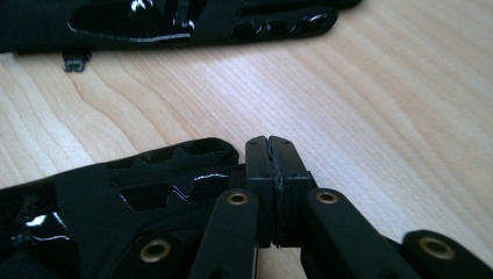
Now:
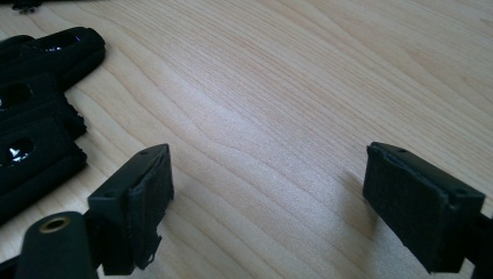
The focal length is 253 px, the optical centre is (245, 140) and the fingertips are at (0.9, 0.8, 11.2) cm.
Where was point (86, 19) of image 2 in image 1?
[130, 87]
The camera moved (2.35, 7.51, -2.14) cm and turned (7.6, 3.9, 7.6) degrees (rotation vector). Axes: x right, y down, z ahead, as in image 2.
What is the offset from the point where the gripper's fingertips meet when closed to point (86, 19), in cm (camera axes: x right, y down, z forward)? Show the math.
Same point in image 1: (130, 87)
Lens distortion: small
Without the rotation = (130, 87) rotated by (-7.6, -3.9, -7.6) degrees = (107, 137)
Shift in y = 137 − 19 = 118 px
Pixels from centre = 137 − 140 = -3 px
Depth = (focal length × move down − pixels from centre × move ahead) ÷ shift = (253 × 7.51 − (-3) × (-2.14)) ÷ 118 = (1900.03 − 6.42) ÷ 118 = 1893.61 ÷ 118 = 16.0 cm
Right of the camera ≈ -10.2 cm
Down from the camera ≈ -7.7 cm
From the fingertips = (right, down, depth) − fingertips = (-10.2, -7.7, 16.0) − (0.9, 0.8, 11.2) = (-11.1, -8.5, 4.8) cm
If I closed now, would that point be between the fingertips? no
